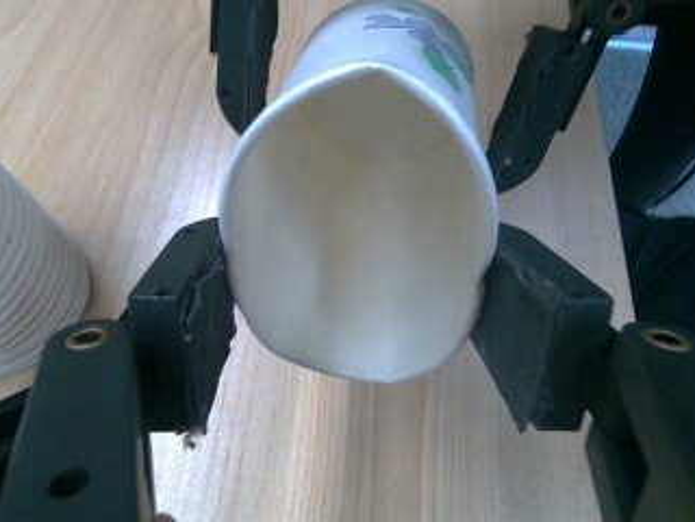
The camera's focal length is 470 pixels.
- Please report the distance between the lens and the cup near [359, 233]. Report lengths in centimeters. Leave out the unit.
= 13.1
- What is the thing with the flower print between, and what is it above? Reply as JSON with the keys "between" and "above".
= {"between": "the gripper's jaws", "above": "the wooden table"}
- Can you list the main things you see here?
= Paper cup, stacked cups, gripper jaws, wooden table
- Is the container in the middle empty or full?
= Empty
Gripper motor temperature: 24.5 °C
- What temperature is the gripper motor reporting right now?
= 24.5 °C
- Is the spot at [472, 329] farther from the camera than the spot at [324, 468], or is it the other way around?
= spot at [324, 468]
